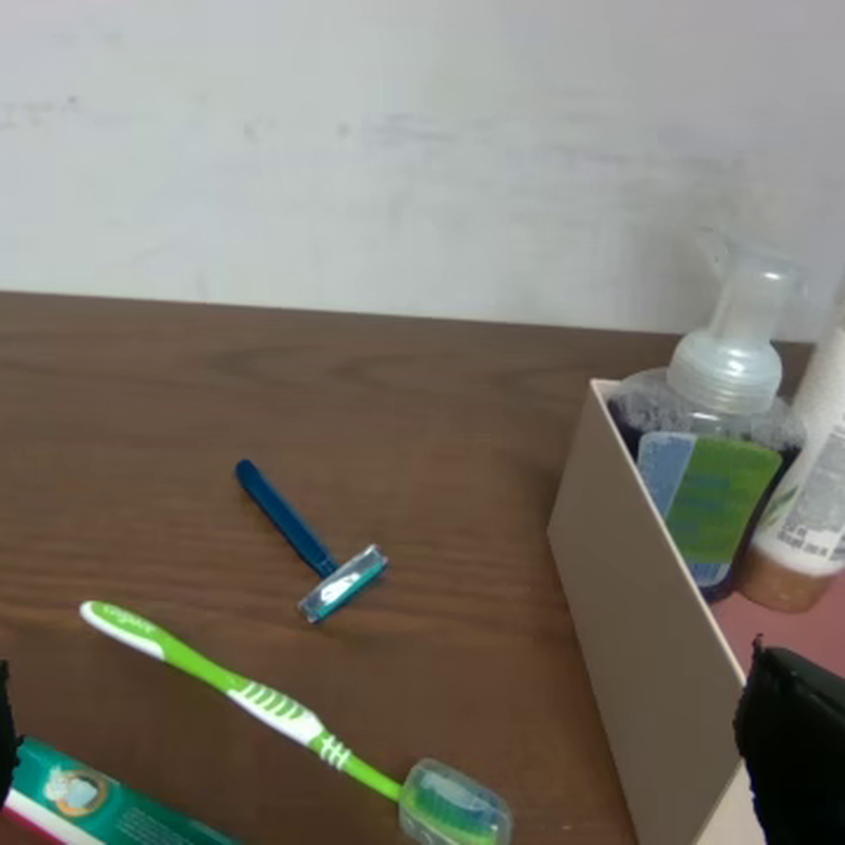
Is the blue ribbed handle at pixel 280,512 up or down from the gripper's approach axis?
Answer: Down
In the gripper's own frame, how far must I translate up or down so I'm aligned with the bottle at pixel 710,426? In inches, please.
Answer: Down: 2.5 in
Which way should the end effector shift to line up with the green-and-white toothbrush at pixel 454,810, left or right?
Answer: Right
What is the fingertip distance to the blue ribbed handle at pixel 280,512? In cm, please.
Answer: 28.4 cm
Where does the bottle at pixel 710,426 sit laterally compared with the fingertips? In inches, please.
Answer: Right: 5.5 in
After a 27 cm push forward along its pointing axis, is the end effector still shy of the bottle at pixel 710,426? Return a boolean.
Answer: False
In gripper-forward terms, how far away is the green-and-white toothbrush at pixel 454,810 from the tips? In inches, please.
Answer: 3.6 in
